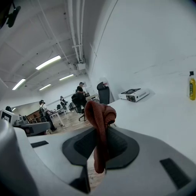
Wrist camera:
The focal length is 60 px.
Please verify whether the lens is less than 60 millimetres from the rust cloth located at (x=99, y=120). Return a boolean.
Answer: False
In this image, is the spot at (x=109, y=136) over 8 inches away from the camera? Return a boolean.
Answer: False
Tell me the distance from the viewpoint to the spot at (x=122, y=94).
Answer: 73.6 centimetres.
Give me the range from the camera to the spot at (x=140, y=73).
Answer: 60.4 centimetres.
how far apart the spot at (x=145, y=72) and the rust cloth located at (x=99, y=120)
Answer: 79.3 centimetres.
